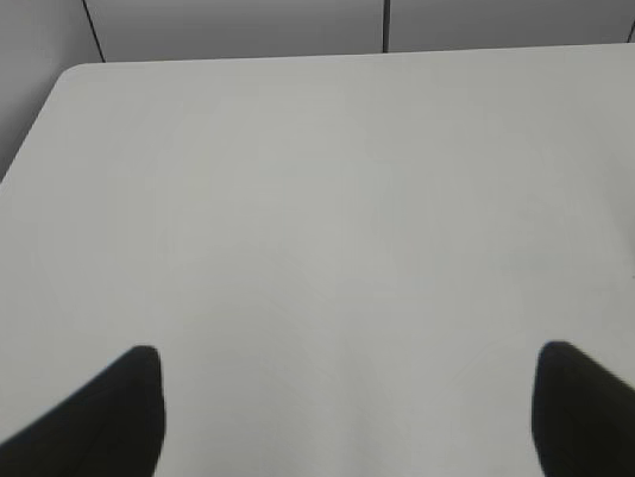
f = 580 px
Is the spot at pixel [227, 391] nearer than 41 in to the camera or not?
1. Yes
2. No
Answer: 1. Yes
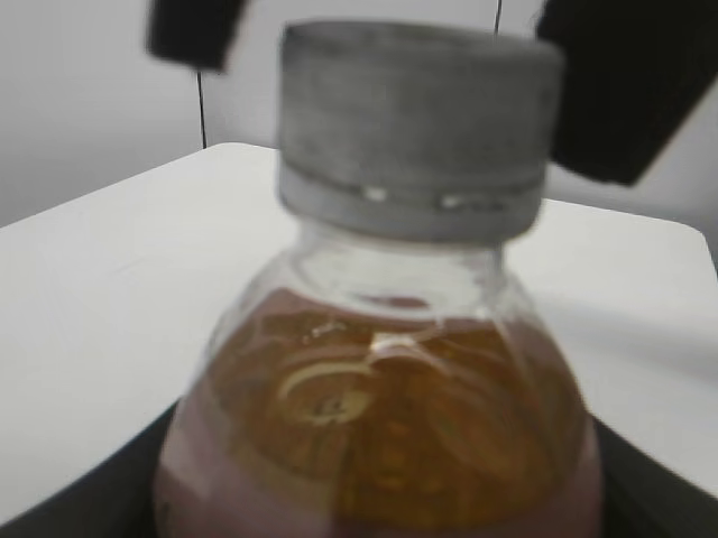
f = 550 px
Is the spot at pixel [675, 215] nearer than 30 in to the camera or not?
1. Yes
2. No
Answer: 1. Yes
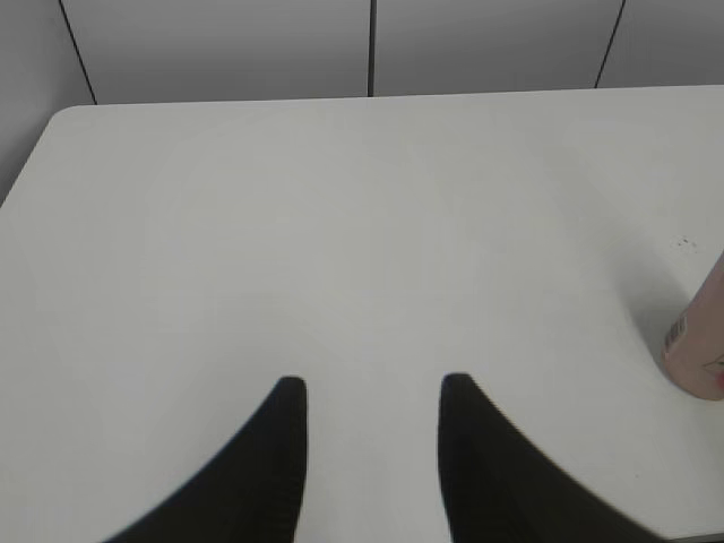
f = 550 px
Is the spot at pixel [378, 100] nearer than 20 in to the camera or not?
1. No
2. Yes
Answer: 1. No
